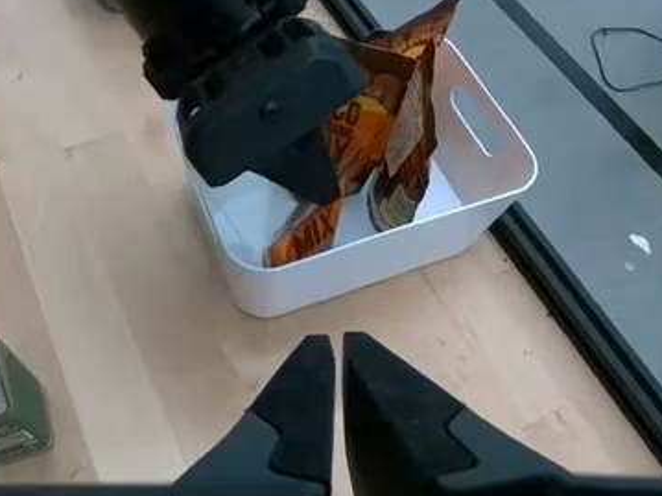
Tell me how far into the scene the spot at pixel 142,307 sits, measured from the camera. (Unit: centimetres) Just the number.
36.9
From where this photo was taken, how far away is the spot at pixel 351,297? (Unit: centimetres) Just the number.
39.3
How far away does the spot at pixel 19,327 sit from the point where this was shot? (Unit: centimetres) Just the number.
35.0
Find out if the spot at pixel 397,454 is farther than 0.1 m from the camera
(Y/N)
N.
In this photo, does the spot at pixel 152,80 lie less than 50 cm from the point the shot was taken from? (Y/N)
Y.
